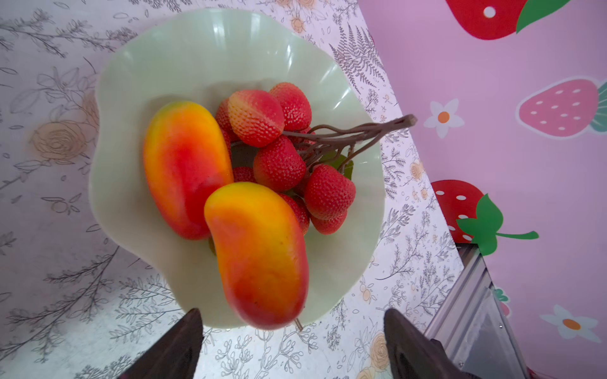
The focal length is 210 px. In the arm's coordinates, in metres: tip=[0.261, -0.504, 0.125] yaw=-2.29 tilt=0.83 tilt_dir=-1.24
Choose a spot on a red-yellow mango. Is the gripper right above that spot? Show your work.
Red-yellow mango: at (259, 255)
Going straight down, the gripper lands at: (280, 312)
Error right in the picture: about -0.012 m
Error up in the picture: about 0.026 m
Picture right, in the arm's axes = (cos(yaw), sin(yaw)) = (cos(-2.29), sin(-2.29)) = (-0.659, -0.752)
Picture up, in the arm's axes = (-sin(yaw), cos(yaw)) = (0.752, -0.659)
Move = error right * picture right + error up * picture up = -0.012 * (-0.659, -0.752) + 0.026 * (0.752, -0.659) = (0.027, -0.008) m
Goal = tip + move = (0.261, -0.504) + (0.027, -0.008) = (0.288, -0.512) m
Length of the move = sqrt(0.027^2 + (-0.008)^2) = 0.028 m
Lined up (within 0.02 m)? 0.028 >= 0.02, so no
